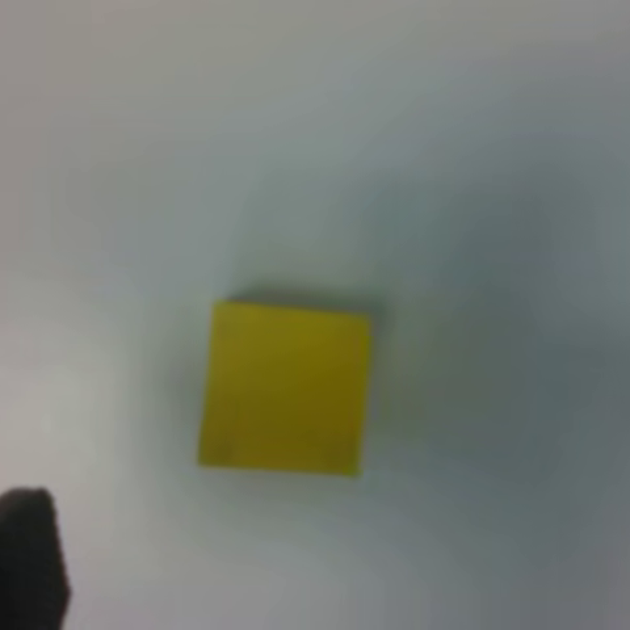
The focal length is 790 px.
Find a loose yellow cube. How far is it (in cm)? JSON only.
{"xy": [286, 386], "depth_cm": 18.6}
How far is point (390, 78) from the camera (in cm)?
23.4
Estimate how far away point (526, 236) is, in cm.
23.7
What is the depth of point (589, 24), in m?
0.242
